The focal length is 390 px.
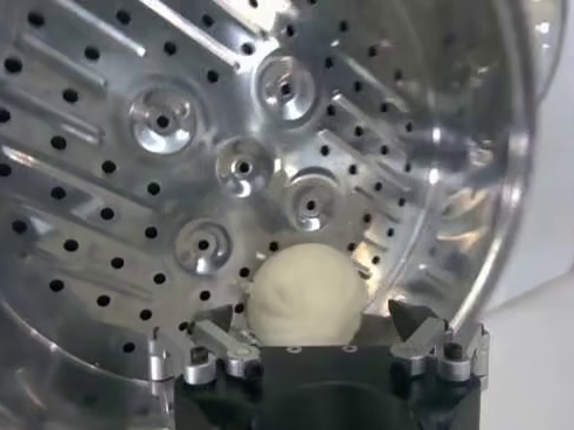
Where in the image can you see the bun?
(304, 292)

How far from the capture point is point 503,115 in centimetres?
21.6

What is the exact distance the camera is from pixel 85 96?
188 mm

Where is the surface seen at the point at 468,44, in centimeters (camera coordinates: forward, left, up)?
(21.8, -10.4, 9.7)

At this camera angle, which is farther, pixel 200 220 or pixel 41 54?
pixel 200 220

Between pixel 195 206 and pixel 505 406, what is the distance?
43.0cm

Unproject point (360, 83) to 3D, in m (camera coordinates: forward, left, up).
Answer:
(0.242, -0.046, 0.082)

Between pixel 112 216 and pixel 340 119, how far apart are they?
144 mm

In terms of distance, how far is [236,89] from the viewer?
21.2 cm

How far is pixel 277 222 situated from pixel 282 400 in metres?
0.120

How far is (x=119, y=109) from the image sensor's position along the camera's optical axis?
0.194m

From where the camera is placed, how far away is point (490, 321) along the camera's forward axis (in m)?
0.556

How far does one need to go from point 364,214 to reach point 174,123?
0.441ft

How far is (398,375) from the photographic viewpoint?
148 millimetres

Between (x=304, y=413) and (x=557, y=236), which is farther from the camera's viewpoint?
(x=557, y=236)

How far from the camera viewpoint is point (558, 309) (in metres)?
0.554

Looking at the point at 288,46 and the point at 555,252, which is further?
the point at 555,252

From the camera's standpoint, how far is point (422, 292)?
0.884 feet
